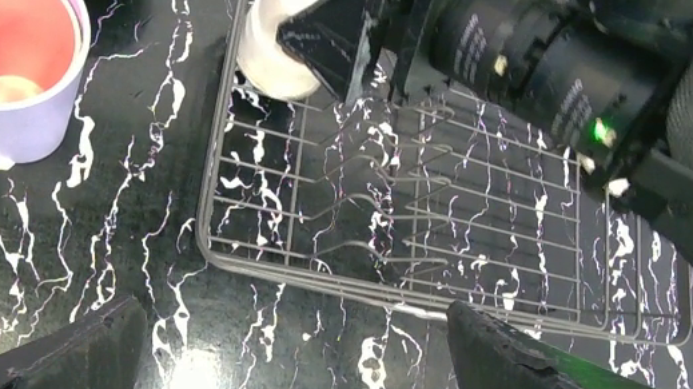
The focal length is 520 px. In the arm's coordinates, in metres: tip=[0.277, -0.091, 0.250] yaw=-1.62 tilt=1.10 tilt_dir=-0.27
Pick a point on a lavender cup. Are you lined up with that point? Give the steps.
Lavender cup: at (19, 133)
Spot straight below the gripper: (167, 331)
Gap right in the image: about -0.095 m
Gap up in the image: about 0.098 m
Image right, in the arm's axes = (cos(yaw), sin(yaw)) = (cos(-1.62), sin(-1.62)) = (-0.049, -0.999)
Image up, in the arm's axes = (-sin(yaw), cos(yaw)) = (0.999, -0.049)
Move = gap right * image right + gap up * image up = -0.095 * (-0.049, -0.999) + 0.098 * (0.999, -0.049) = (0.103, 0.090) m
Goal = tip + move = (0.277, -0.091) + (0.103, 0.090) = (0.380, -0.001) m
Distance to move = sqrt(0.103^2 + 0.090^2) = 0.137 m
Lined up (within 0.02 m)? 0.137 >= 0.02, so no
